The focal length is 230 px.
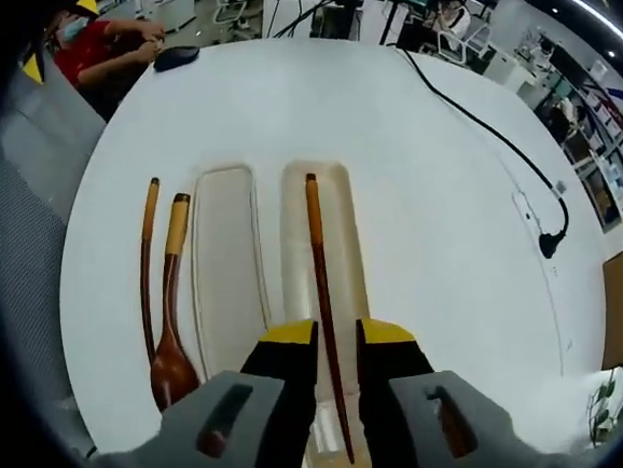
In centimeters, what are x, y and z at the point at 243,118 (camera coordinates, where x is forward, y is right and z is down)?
(22.5, -7.9, -12.8)

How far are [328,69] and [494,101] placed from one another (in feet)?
1.513

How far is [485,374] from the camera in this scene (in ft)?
0.438

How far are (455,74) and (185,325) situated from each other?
705 millimetres

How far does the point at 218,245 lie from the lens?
6.40 inches

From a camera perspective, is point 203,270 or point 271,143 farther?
point 271,143

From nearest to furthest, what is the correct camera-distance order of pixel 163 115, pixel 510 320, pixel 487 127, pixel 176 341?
pixel 176 341 → pixel 510 320 → pixel 163 115 → pixel 487 127

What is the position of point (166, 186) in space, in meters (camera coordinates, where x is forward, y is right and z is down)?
(0.180, -0.137, -0.042)

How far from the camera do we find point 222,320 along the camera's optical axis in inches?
5.55

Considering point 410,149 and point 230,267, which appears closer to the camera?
point 230,267

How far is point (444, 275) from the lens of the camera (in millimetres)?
171

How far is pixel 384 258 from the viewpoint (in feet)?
0.567

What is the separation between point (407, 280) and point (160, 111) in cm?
35.2

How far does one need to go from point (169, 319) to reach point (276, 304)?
0.264 feet

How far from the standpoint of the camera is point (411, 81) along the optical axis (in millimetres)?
316

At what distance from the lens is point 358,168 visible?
0.684ft

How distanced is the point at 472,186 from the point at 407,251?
0.141 metres

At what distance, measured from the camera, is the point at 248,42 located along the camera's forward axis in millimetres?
336

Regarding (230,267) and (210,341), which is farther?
(230,267)

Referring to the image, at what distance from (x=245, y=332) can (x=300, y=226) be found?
87mm

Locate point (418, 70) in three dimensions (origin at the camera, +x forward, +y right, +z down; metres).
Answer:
(0.334, 0.210, -0.327)

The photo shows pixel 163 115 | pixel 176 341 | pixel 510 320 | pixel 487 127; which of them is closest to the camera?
pixel 176 341

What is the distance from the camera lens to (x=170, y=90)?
24.9 cm
